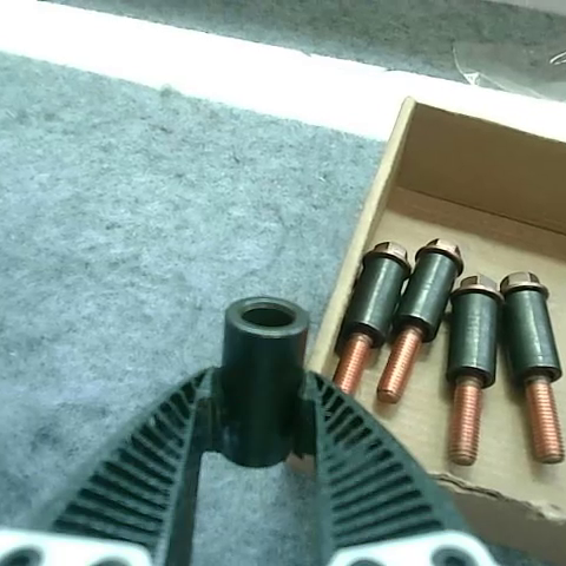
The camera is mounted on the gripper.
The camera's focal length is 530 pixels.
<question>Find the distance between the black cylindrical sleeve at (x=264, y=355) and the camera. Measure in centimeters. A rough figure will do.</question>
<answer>It's about 11 cm away.</answer>
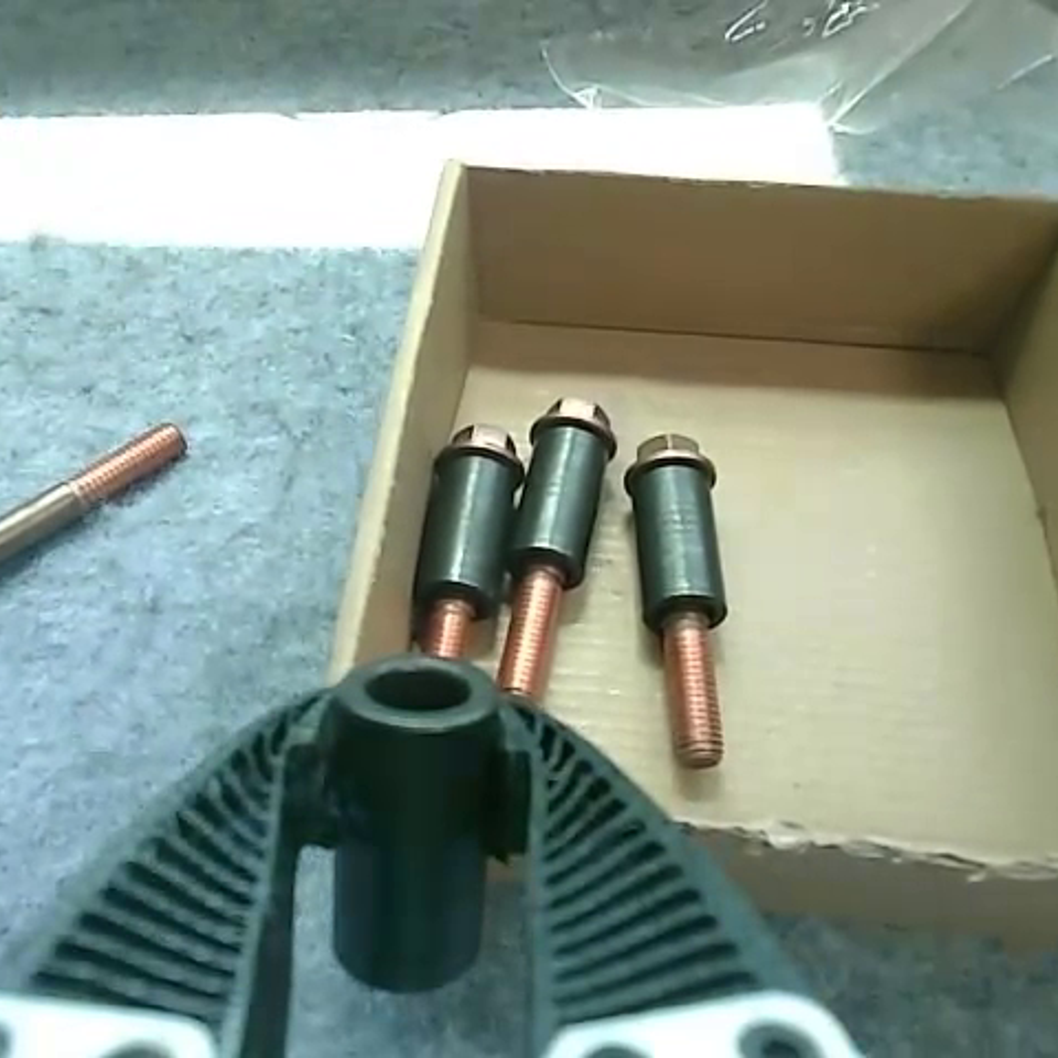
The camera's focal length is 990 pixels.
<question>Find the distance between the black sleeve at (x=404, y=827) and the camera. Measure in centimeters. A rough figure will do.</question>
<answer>It's about 12 cm away.</answer>
